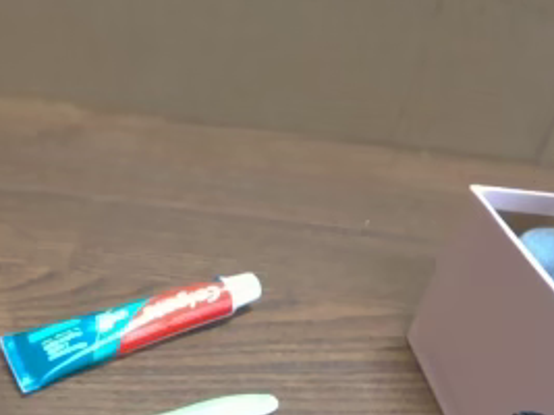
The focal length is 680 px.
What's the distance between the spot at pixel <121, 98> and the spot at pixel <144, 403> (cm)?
34.5 centimeters.
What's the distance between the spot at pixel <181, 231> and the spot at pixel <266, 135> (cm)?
19.4 centimeters.
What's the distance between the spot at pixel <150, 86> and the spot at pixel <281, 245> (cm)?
21.8 centimeters.
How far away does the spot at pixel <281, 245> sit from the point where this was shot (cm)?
46.4 centimeters.
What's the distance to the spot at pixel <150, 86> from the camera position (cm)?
59.1 centimeters.
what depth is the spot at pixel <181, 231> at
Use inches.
17.8 inches.
